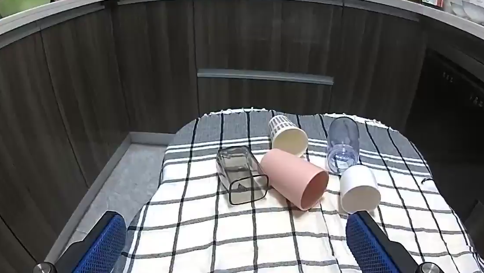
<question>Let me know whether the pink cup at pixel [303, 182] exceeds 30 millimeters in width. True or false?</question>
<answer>true</answer>
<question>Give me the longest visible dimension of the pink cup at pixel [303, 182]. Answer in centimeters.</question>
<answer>roughly 12.0 centimeters</answer>
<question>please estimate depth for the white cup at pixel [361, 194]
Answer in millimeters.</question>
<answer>roughly 386 millimeters</answer>
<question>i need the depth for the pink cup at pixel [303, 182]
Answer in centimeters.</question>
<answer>roughly 38.9 centimeters</answer>
